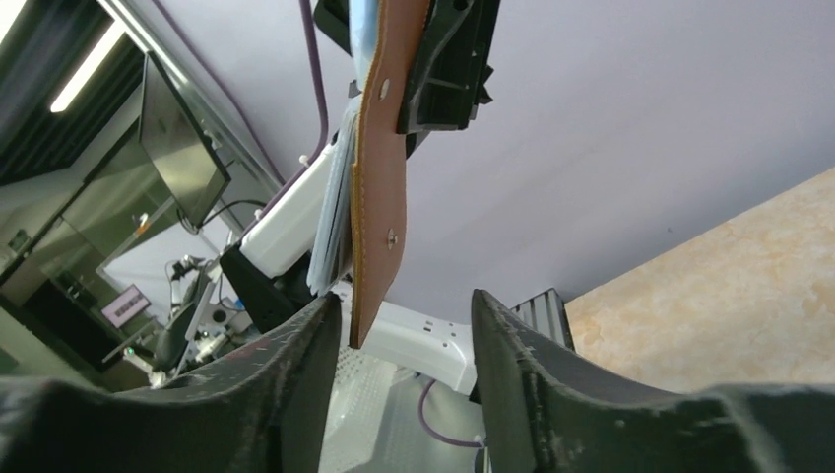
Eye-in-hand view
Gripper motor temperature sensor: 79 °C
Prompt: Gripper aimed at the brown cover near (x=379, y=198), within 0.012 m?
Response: No

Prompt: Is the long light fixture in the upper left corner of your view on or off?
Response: It is on

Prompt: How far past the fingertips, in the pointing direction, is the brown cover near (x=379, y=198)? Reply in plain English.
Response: Estimated 0.023 m.

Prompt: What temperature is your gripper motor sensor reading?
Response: My gripper motor temperature sensor reads 79 °C.

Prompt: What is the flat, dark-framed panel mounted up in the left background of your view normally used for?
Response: Displaying images or information

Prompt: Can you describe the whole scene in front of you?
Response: I see an indoor room from a tilted angle, with my two black, ridged gripper fingers at the bottom. A brown, leather-like flat item with pale sheets beside it hangs in front of me, near white and black robot arm parts. Behind are a plain pale wall, a beige mottled surface on the right, and a screen and other equipment on the left.

